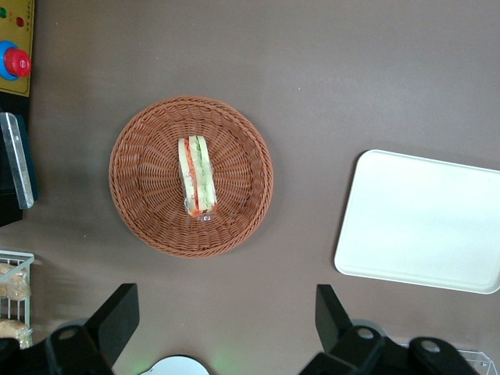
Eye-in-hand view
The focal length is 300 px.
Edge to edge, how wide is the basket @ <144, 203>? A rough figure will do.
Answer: Around 29 cm.
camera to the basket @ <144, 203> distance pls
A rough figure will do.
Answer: Around 59 cm.
